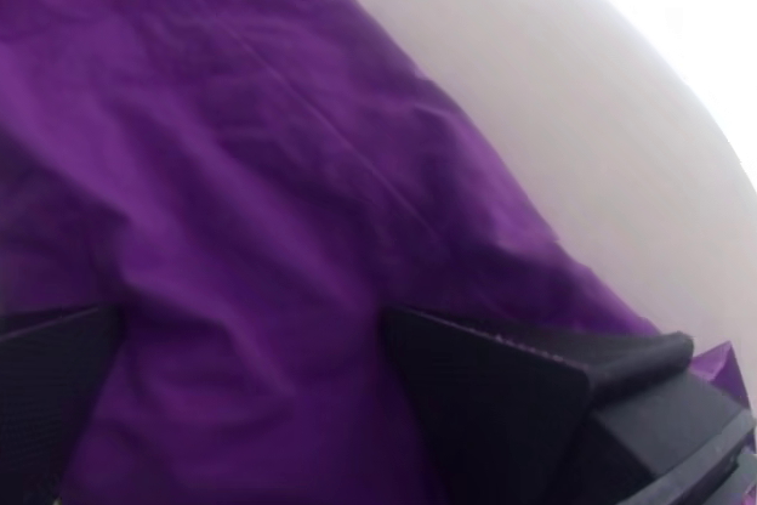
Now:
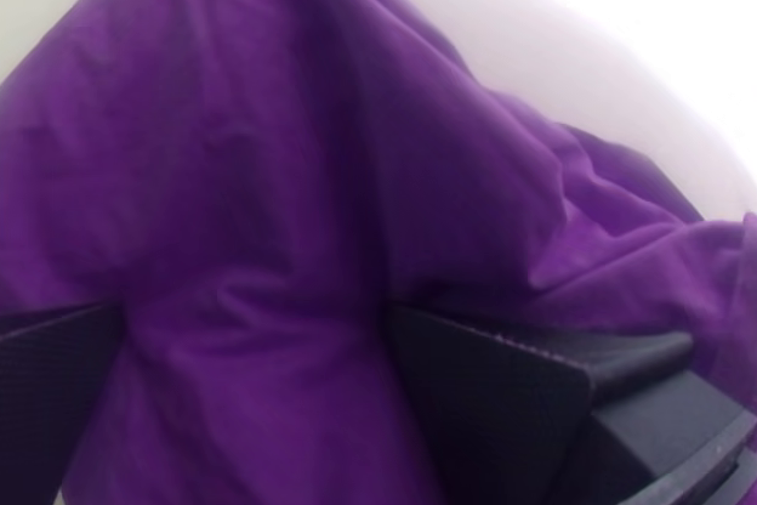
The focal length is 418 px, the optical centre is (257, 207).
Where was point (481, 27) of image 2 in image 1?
[595, 199]
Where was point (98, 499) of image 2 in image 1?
on the gripper
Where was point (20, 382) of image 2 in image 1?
on the gripper
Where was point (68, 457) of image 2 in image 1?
on the gripper
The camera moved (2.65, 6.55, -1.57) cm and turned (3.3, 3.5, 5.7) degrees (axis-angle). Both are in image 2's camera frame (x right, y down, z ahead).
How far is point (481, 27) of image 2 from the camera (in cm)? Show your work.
Match in image 1: (595, 199)
Lens distortion: too large to triangulate
Estimated depth ≈ 14.1 cm
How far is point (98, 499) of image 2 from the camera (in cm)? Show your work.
Match in image 1: it moves with the camera, so can't triangulate
Estimated depth ≈ 8.1 cm
